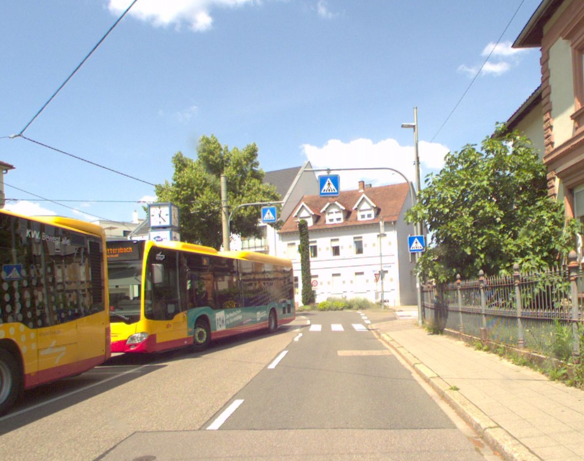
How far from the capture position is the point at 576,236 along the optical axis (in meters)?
12.5

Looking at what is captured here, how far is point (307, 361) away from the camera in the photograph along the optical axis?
10.6 metres

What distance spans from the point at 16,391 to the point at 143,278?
4.64 meters

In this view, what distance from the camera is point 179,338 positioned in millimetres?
12559

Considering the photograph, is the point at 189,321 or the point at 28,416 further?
the point at 189,321

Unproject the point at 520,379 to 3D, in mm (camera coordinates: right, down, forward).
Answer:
(3360, 2147, 6674)

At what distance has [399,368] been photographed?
30.1 feet

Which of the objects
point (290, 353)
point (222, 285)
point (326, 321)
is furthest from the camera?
point (326, 321)

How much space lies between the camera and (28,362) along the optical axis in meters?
7.32

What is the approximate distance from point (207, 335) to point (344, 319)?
13.6 m

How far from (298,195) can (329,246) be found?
985cm

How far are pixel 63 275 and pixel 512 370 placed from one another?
8.05 metres

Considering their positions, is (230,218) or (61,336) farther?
(230,218)

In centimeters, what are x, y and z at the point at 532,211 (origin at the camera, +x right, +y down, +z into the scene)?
(684, -54, 1340)

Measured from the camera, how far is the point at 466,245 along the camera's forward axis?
12.8m

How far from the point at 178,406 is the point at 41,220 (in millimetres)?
3763

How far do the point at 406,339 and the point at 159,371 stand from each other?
7.18m

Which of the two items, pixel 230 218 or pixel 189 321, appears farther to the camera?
pixel 230 218

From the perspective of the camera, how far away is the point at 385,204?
51357 millimetres

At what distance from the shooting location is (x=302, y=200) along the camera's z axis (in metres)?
58.9

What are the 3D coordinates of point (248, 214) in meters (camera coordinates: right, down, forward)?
(-2.49, -0.85, 29.93)

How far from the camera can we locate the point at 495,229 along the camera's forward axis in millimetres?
12390

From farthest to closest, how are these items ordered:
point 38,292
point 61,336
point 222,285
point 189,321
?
point 222,285 > point 189,321 > point 38,292 > point 61,336
